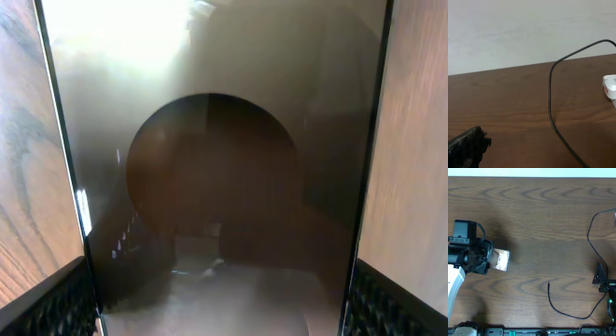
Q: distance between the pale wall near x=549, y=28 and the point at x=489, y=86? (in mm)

295 mm

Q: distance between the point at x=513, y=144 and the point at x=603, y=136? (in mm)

174 mm

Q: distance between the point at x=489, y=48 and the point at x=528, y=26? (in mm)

179 mm

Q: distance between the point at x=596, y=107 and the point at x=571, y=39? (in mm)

318 mm

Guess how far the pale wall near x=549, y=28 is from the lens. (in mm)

550 mm

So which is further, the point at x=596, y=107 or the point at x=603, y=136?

the point at x=596, y=107

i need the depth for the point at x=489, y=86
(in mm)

548 mm

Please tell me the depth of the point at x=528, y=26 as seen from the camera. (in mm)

559 mm

